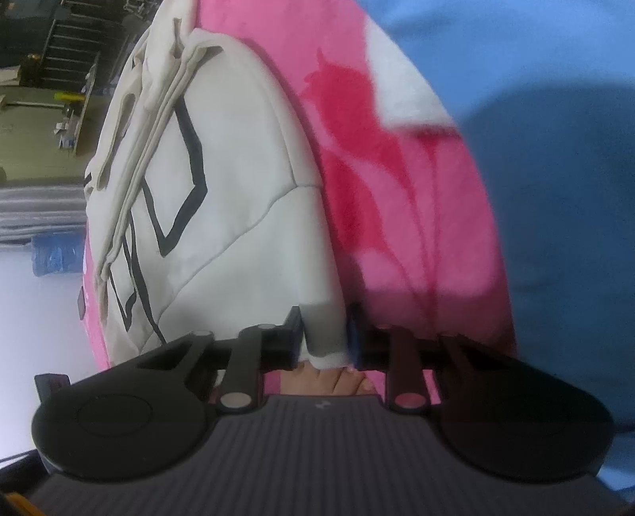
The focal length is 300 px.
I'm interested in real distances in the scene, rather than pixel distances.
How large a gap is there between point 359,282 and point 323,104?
9.1 centimetres

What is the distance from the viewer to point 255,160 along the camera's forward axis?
16.1 centimetres

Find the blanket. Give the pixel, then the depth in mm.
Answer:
(397, 179), 121 mm

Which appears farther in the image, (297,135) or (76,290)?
(76,290)

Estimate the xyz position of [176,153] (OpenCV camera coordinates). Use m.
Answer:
(-0.129, -0.082, 0.228)

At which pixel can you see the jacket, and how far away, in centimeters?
(222, 191), 18.7 centimeters

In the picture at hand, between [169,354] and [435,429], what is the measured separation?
2.86 inches

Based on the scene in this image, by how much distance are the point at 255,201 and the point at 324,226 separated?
0.155ft

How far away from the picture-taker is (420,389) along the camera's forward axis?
61 millimetres

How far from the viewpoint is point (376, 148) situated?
125mm

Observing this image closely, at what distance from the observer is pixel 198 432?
4.5 centimetres

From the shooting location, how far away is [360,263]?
135 mm

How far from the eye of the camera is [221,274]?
0.188 metres

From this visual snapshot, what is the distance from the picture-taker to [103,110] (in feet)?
5.975

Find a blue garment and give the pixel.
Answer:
(536,119)

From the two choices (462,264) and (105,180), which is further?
(105,180)

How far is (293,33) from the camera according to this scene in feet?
0.476

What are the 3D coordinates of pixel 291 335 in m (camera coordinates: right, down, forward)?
(-0.010, 0.029, 0.095)

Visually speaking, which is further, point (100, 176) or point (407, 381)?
point (100, 176)
